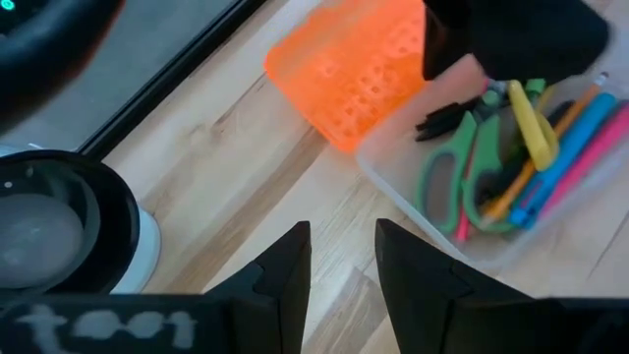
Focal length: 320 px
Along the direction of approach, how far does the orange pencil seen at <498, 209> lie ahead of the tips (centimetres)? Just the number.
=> 10.3
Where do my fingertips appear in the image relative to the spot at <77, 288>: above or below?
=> above
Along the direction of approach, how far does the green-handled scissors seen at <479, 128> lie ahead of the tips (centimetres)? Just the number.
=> 14.1
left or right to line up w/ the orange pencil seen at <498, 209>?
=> right
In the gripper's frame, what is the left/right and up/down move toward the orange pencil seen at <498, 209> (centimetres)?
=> right by 11.5, down by 3.9
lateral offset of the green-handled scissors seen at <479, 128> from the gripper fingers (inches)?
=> right by 4.4
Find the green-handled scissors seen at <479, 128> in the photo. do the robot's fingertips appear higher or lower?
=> lower
